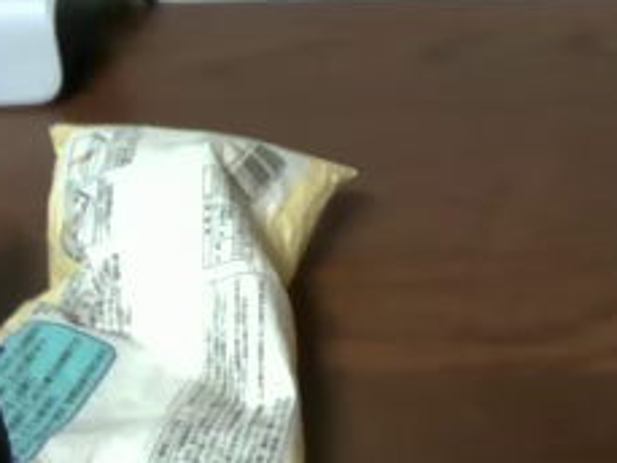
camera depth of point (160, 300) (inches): 12.0
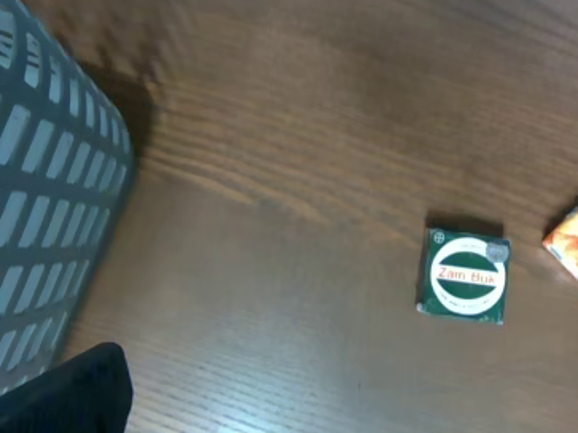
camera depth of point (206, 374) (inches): 16.1
